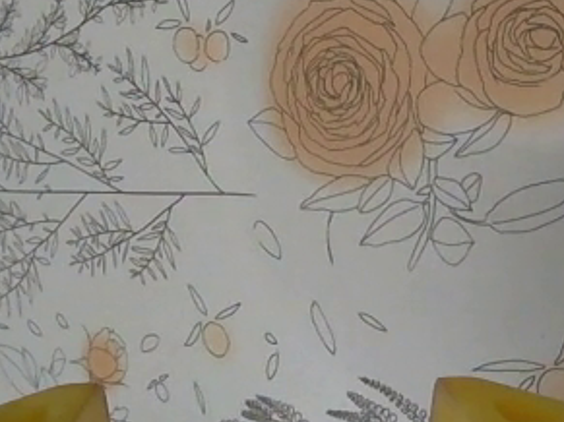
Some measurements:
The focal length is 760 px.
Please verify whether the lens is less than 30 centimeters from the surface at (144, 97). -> yes
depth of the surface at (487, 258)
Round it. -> ~15 centimeters
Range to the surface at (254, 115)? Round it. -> ~18 centimeters
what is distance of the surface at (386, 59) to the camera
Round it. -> ~16 centimeters
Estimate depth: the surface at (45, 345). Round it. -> ~25 centimeters
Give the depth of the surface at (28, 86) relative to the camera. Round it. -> ~24 centimeters
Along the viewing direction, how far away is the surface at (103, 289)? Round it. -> ~23 centimeters
